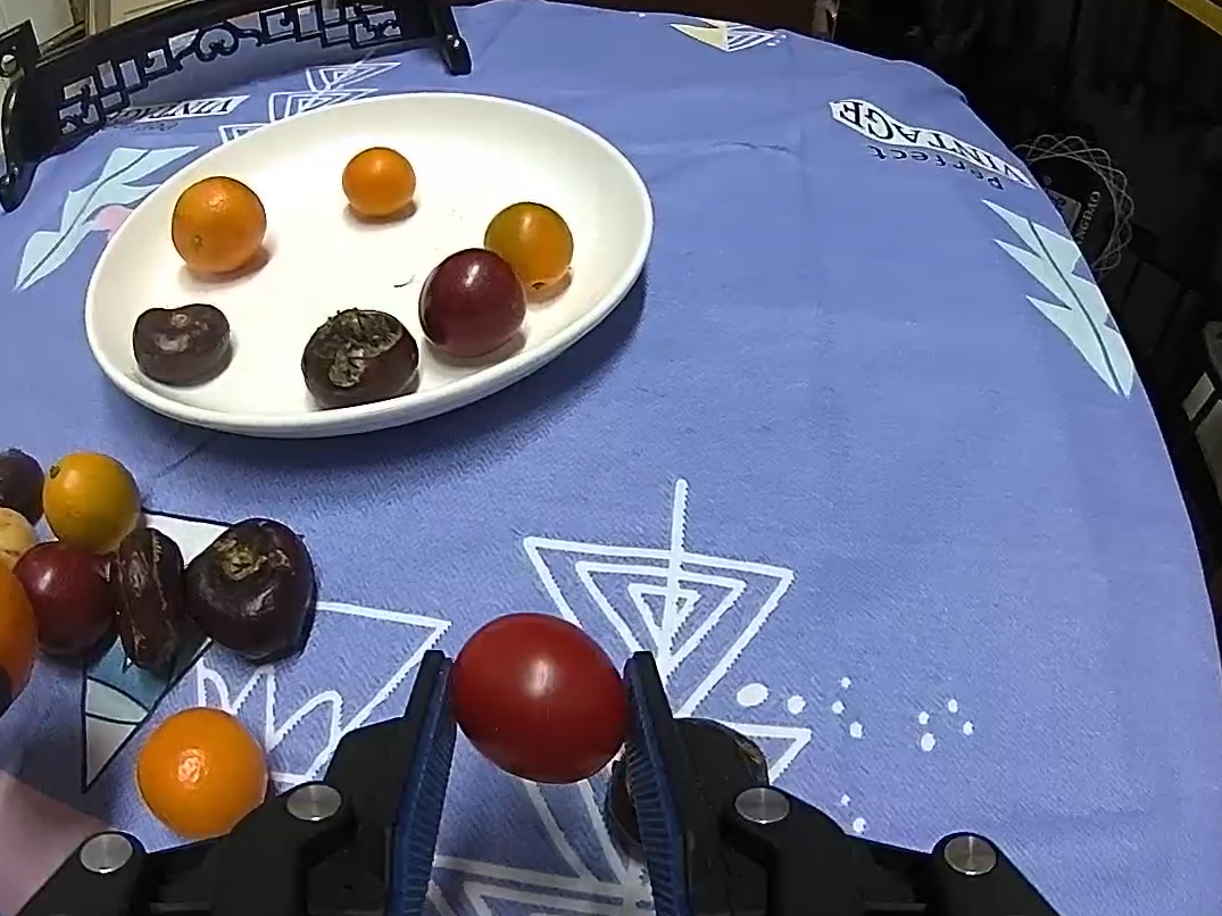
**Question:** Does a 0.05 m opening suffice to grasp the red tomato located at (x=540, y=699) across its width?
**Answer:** Yes

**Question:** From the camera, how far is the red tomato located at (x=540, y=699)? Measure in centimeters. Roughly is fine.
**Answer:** Approximately 11 cm

